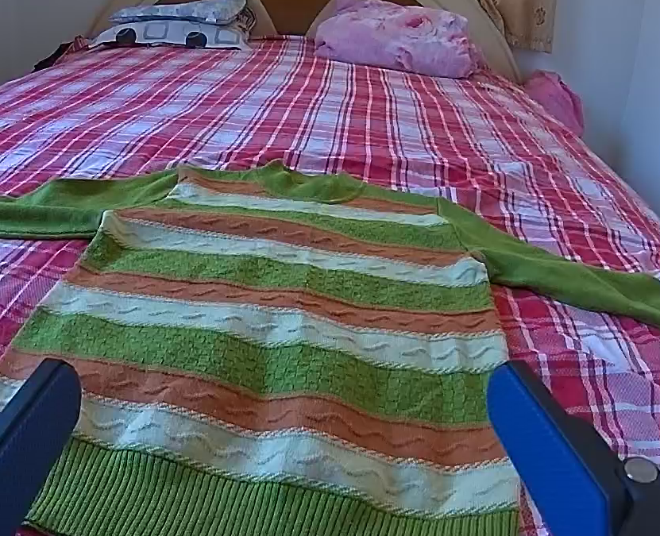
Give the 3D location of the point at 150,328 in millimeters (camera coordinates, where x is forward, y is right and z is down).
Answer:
(377, -145, 51)

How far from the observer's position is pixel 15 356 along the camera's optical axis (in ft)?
1.103

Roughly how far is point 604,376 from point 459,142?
0.645 meters

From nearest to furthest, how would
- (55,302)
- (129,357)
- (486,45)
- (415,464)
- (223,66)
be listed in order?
(415,464), (129,357), (55,302), (223,66), (486,45)

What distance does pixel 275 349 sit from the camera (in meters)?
0.374

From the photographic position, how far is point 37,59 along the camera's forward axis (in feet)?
6.449

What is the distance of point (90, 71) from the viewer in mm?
1223

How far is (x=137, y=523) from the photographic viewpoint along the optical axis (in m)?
0.247

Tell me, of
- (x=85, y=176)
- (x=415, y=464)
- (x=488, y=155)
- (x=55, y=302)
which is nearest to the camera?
(x=415, y=464)

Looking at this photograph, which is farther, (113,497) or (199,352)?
(199,352)

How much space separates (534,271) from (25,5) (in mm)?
2533

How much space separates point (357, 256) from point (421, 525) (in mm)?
286

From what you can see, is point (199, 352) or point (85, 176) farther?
point (85, 176)

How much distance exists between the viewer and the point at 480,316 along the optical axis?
0.422m

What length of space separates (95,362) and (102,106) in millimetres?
808

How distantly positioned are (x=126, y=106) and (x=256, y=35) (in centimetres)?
110.6

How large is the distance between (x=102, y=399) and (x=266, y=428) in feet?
0.392

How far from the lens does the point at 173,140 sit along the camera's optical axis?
2.503 feet

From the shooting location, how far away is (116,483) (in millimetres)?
267

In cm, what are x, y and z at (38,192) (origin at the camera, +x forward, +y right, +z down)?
(54.9, -37.9, -9.3)

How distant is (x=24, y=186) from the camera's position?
587 millimetres

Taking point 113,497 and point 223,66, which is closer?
point 113,497

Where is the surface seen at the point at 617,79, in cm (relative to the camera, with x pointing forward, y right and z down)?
(190.4, 139.7, -84.7)
